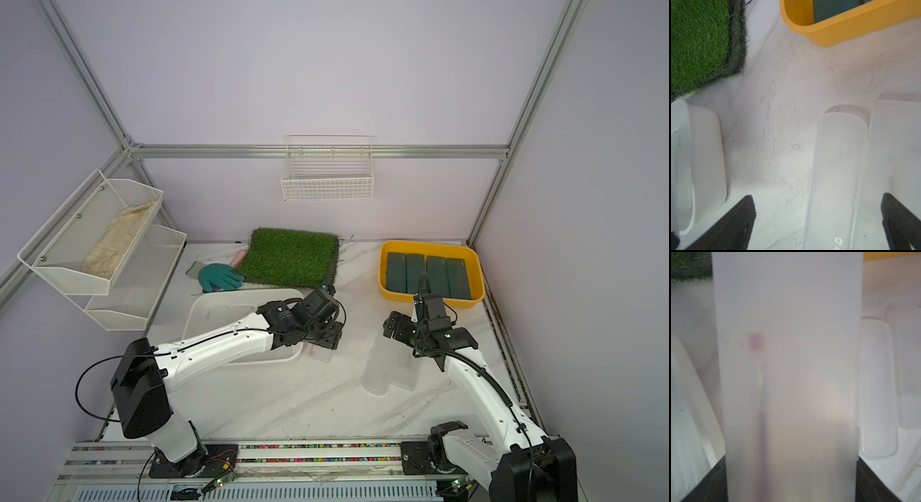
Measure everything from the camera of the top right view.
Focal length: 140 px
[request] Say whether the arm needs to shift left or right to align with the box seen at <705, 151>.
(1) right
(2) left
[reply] (2)
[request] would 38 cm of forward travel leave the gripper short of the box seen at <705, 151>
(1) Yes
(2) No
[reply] (2)
